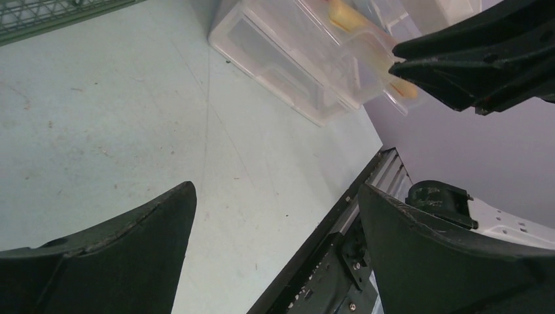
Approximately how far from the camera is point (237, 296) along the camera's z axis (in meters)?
0.266

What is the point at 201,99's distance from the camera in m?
0.316

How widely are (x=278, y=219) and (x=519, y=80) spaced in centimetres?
26.1

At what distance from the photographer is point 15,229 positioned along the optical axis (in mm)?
172

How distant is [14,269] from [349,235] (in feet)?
1.351

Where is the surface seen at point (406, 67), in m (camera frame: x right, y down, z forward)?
(0.117, -0.083, 0.256)

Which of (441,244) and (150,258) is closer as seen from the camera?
(441,244)

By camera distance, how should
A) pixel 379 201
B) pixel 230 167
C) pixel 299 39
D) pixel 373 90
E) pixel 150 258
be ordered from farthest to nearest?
pixel 373 90
pixel 299 39
pixel 230 167
pixel 379 201
pixel 150 258

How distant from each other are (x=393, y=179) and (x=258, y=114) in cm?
39.8

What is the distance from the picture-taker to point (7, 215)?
0.565 feet

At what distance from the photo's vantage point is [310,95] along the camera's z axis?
47.0 centimetres

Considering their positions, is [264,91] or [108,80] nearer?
[108,80]

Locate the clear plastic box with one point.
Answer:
(294, 65)

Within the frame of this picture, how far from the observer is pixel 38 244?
17.7 cm

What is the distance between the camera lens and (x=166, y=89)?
0.286m

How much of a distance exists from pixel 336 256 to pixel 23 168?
34.8cm

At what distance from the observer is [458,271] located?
0.221 feet

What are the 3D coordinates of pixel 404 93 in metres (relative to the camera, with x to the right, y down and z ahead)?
(0.150, -0.078, 0.336)
